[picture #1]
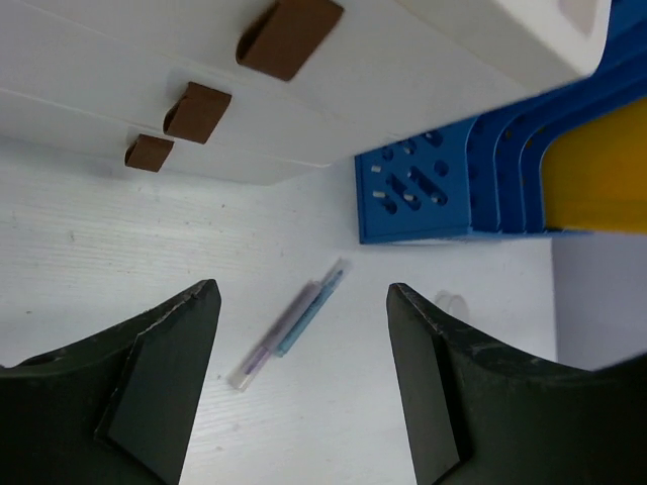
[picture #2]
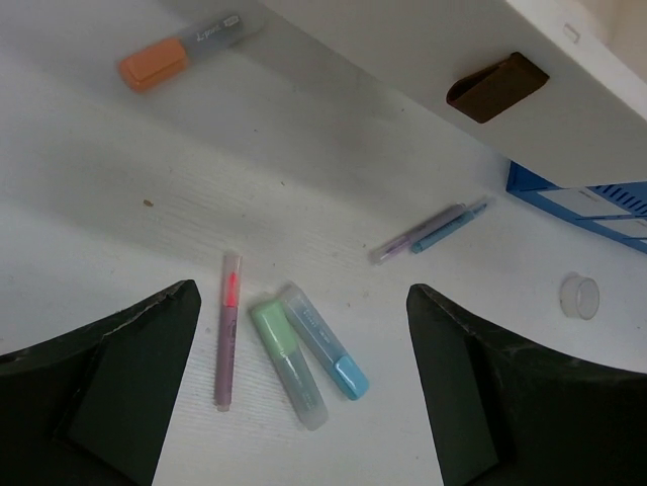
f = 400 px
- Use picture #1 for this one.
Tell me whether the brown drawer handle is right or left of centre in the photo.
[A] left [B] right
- [A] left
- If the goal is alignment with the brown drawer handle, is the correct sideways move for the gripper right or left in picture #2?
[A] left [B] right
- [B] right
